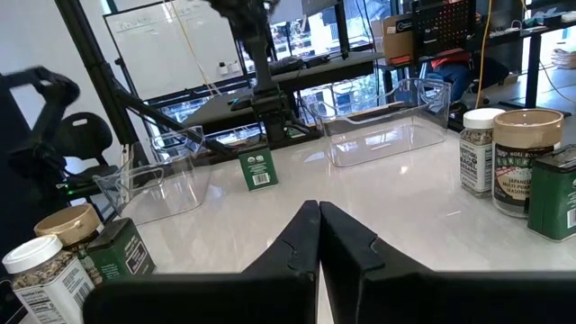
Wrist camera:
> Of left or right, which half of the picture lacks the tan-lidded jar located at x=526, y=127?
Left
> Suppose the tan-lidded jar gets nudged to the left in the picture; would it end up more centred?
Yes
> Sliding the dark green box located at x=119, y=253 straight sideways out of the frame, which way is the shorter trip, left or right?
Left
